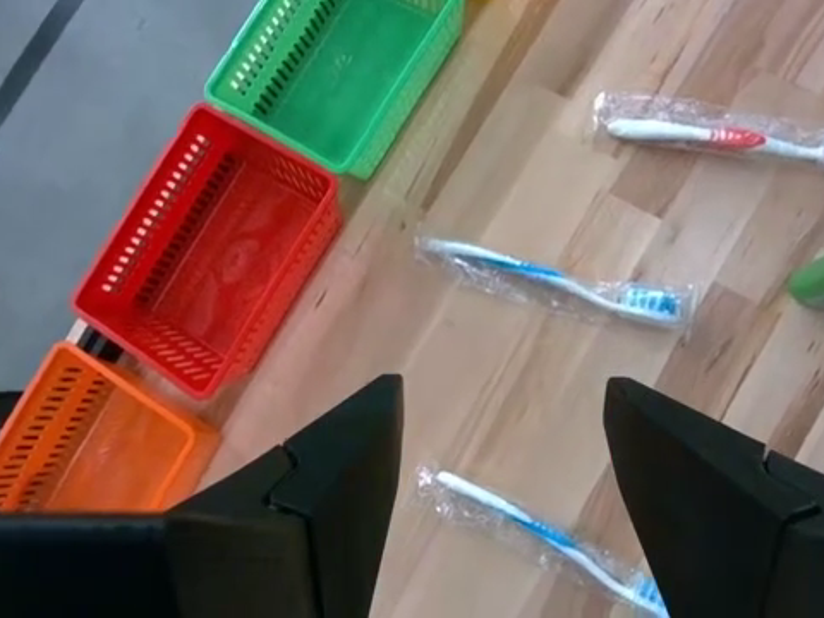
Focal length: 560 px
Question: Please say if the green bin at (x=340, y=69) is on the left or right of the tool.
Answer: Left

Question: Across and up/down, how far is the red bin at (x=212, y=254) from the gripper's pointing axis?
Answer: 17.9 cm left; 3.7 cm down

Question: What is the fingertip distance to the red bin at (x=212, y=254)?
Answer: 33.2 cm

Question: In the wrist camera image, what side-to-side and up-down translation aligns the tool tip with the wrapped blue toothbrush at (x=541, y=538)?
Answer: 4.1 cm right; 18.3 cm down

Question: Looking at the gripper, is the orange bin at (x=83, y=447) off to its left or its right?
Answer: Left

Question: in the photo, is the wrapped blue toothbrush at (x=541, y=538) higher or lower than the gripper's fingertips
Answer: Lower

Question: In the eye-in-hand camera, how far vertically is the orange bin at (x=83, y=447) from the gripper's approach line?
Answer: 15.9 cm down

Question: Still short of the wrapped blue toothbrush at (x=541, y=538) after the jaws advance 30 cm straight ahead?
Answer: No

